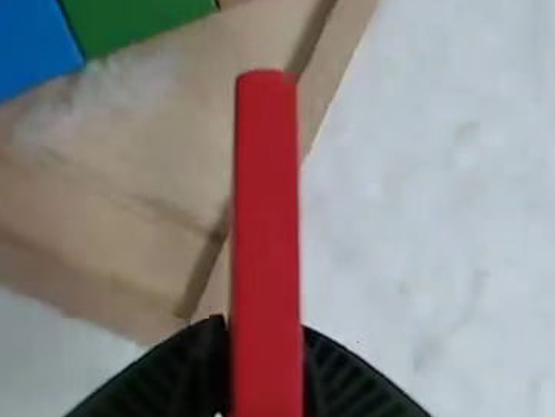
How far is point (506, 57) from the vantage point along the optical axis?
0.190m

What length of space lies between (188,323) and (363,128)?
0.245ft

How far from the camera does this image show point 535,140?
192 mm

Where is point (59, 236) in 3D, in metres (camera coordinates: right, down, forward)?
(-0.061, 0.008, 0.196)

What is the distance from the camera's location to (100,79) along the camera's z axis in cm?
18.8

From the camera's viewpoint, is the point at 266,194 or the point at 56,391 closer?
the point at 266,194

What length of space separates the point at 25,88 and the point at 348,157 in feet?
0.287

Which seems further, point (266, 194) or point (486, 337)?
point (486, 337)

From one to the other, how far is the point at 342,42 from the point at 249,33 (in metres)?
0.024

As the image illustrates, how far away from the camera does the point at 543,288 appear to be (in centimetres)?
19.8

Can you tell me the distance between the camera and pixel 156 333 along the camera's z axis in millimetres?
200

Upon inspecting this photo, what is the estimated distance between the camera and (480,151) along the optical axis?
0.634 feet

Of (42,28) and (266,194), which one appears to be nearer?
(266,194)

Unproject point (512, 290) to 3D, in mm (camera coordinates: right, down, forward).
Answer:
(67, 23, 198)

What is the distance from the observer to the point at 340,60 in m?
0.182

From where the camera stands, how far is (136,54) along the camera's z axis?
187 millimetres

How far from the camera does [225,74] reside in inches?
7.38

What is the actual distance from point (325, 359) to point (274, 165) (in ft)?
0.112

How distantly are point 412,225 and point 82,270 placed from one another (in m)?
0.094

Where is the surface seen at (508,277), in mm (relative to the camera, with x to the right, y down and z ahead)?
(65, 20, 197)

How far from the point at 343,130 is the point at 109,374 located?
0.099 m
